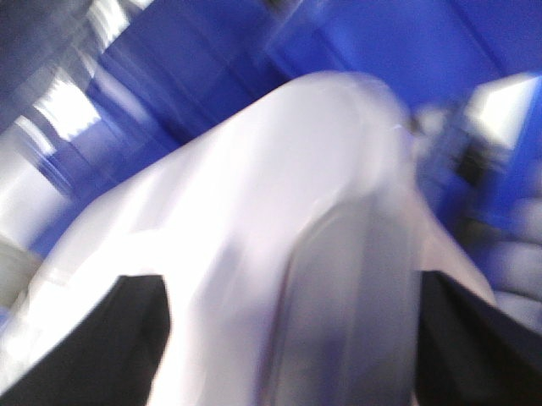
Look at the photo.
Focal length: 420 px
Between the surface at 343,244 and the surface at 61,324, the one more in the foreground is the surface at 343,244.
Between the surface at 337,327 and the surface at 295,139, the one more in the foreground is the surface at 337,327.
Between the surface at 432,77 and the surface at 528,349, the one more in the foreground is the surface at 528,349.
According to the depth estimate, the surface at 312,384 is 0.114 metres from the camera.
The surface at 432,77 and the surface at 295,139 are 0.291 metres apart.
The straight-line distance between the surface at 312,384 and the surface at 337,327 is 0.017 metres.
